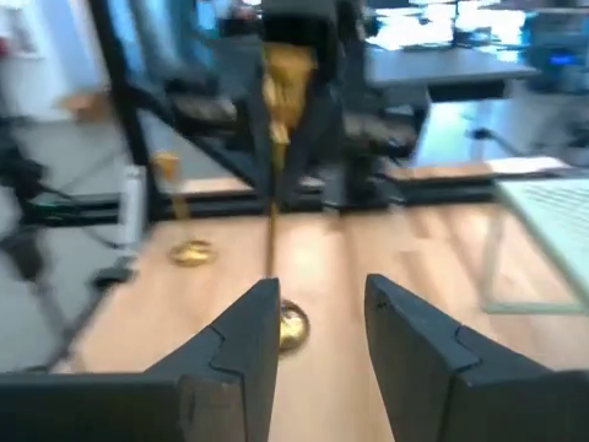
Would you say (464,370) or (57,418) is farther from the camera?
(464,370)

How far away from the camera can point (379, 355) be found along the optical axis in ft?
0.305

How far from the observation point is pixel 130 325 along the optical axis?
47.4cm

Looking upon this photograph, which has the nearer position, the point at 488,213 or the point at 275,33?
the point at 275,33

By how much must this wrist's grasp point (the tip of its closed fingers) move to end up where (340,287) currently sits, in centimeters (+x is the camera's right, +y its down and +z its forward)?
(4.9, 6.6, 39.5)

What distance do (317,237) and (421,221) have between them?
0.551 feet

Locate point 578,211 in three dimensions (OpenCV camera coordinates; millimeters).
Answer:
(231, -7, 325)

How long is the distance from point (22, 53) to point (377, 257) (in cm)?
575.6

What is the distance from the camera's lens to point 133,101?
0.603 meters

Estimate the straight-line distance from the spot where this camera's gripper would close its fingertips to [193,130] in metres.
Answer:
0.248

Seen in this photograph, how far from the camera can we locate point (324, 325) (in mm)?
448

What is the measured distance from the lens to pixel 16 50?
4681 millimetres

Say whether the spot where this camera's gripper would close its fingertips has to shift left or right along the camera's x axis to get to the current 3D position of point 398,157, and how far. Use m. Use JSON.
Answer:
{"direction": "right", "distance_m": 0.070}

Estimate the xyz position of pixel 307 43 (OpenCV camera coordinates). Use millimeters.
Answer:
(8, -116, 260)

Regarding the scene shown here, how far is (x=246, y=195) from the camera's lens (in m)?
0.731

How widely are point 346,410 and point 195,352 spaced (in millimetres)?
332

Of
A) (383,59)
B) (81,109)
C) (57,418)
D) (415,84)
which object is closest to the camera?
(57,418)

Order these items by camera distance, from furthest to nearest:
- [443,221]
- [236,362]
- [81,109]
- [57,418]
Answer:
[81,109] → [443,221] → [236,362] → [57,418]

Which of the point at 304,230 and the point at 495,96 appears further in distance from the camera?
the point at 495,96

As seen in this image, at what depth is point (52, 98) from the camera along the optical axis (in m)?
4.983

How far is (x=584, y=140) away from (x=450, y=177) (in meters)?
2.191

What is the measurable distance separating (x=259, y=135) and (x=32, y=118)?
19.319ft

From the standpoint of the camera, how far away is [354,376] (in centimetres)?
38.6

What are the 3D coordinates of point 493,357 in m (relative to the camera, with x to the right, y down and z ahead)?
(0.032, 0.022, 0.064)

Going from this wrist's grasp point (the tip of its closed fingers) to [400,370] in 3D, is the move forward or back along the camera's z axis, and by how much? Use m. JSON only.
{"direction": "back", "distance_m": 0.028}

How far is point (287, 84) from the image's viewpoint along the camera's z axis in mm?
272

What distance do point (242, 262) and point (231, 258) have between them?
22 mm
